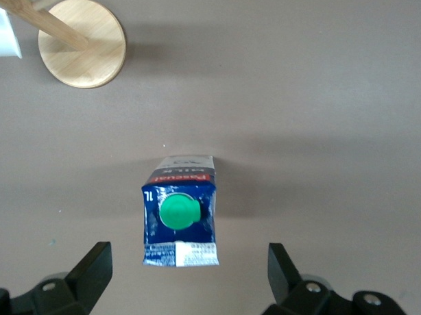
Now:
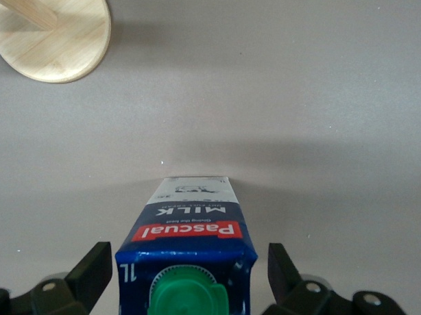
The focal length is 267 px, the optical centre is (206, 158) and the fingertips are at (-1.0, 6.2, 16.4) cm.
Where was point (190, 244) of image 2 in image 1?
[181, 183]
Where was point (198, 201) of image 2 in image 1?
[188, 167]
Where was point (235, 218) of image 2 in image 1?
[208, 173]
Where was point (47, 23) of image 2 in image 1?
[81, 46]
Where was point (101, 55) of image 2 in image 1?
[119, 67]
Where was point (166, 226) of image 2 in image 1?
[168, 176]
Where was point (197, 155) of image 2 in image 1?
[189, 140]
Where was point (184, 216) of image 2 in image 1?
[178, 173]
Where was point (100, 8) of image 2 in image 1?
[118, 34]
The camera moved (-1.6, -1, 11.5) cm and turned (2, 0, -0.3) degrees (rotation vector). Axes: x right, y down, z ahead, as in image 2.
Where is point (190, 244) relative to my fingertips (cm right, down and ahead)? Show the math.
Match in image 1: (181, 183)
Lens distortion: small
Without the rotation = (181, 183) rotated by (-2, 0, 0.3) degrees = (181, 192)
Parallax in y = 192 - 244 = -52 px
Pixels from centre = 192 - 158 = 34 px
Depth = (focal length * move down - pixels from centre * move ahead) / parallax = (267 * (-1) - 34 * 11.5) / (-52) = (-267 - 391) / (-52) = -658 / (-52) = 12.7 cm
Right of the camera = (x - centre x) * depth / focal length = (190 - 206) * 12.7 / 267 = -0.8 cm
Down from the camera = (y - centre y) * depth / focal length = (244 - 158) * 12.7 / 267 = 4.1 cm
Offset = (right, down, depth) - fingertips = (-0.8, 4.1, 12.7) - (-1.0, 6.2, 16.4) = (0.2, -2.1, -3.7) cm
Would the fingertips close on that exact spot? no
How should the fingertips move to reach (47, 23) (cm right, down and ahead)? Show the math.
Match in image 1: (81, 46)
Lens distortion: small
Without the rotation = (81, 46) rotated by (-2, 0, 0.3) degrees = (83, 56)
Parallax in x = 83 - 47 = 36 px
Pixels from centre = 83 - 206 = -123 px
Depth = (focal length * move right - pixels from centre * move ahead) / parallax = (267 * (-1.6) - (-123) * 11.5) / 36 = (-427.2 - (-1414.5)) / 36 = 987.3 / 36 = 27.4 cm
Right of the camera ~ -16.6 cm
Down from the camera ~ -14.1 cm
Offset = (right, down, depth) - fingertips = (-16.6, -14.1, 27.4) - (-1.0, 6.2, 16.4) = (-15.6, -20.3, 11.0) cm
Would the fingertips close on that exact spot? no
